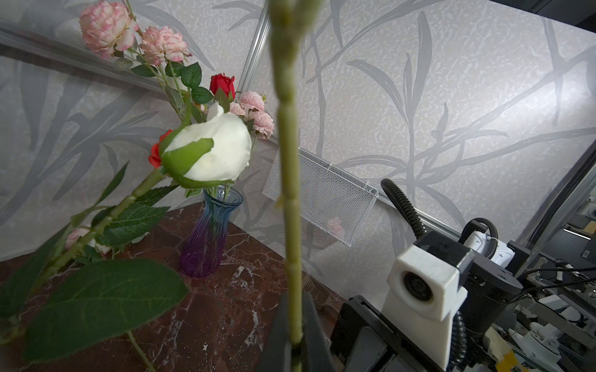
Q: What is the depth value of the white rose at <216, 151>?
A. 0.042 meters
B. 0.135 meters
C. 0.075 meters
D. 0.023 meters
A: B. 0.135 meters
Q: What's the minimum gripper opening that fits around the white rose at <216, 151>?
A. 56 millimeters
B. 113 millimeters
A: A. 56 millimeters
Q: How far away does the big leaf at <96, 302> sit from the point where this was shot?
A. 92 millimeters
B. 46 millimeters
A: A. 92 millimeters
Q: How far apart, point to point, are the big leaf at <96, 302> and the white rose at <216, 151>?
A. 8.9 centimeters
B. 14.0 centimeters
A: A. 8.9 centimeters
